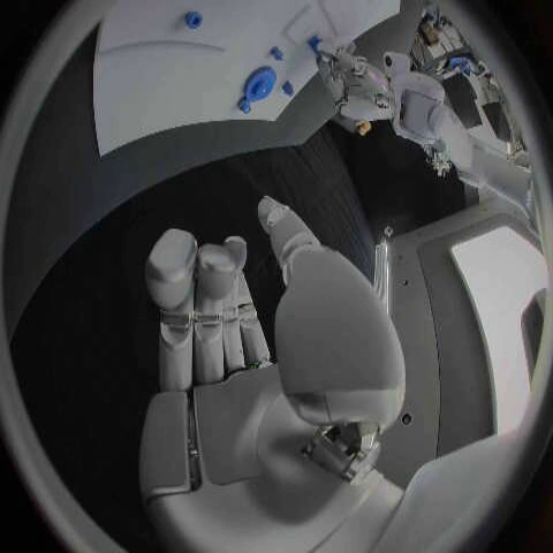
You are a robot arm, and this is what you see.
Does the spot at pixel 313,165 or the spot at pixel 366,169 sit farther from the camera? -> the spot at pixel 366,169
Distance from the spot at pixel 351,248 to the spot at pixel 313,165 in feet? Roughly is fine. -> 3 feet
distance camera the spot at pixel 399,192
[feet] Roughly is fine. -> 7 feet
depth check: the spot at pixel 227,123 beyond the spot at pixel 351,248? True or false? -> false
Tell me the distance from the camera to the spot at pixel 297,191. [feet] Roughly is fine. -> 4 feet
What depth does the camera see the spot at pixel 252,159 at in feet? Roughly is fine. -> 3 feet
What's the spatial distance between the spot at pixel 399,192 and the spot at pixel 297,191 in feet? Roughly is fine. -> 8 feet
